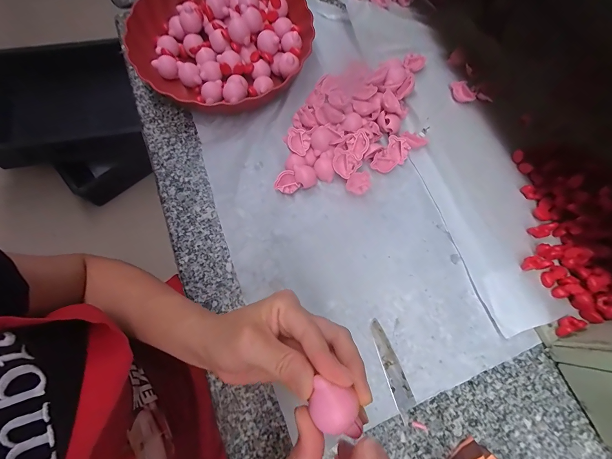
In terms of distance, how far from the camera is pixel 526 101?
15.41 inches

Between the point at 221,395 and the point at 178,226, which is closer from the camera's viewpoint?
the point at 221,395

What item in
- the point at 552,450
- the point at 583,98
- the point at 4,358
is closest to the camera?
the point at 4,358

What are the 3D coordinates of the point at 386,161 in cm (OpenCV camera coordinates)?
(10.6, -8.9, 37.5)

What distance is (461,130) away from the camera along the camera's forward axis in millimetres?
390

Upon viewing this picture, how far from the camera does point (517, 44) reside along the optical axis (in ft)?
1.324

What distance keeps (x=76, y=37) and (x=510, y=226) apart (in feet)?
5.112

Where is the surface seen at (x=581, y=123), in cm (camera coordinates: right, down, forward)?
(36.7, -14.1, 37.9)

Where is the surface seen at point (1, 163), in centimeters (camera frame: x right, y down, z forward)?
(-110.4, -23.8, 103.3)

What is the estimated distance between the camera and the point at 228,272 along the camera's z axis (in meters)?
0.340

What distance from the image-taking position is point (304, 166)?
36.1cm

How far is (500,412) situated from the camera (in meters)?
0.305

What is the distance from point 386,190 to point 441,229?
0.272ft

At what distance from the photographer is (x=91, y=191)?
3.609ft

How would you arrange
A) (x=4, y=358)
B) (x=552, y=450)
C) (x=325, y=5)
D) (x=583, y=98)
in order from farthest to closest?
(x=325, y=5) > (x=583, y=98) > (x=552, y=450) > (x=4, y=358)

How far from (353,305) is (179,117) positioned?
34.5 cm

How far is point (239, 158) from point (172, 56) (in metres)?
0.182

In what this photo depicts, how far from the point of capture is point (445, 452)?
0.293 m

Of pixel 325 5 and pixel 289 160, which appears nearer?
pixel 289 160

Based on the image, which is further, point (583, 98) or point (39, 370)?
point (583, 98)

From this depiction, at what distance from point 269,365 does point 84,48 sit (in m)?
1.601

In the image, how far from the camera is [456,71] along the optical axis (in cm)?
40.7

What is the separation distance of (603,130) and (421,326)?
35.8 centimetres
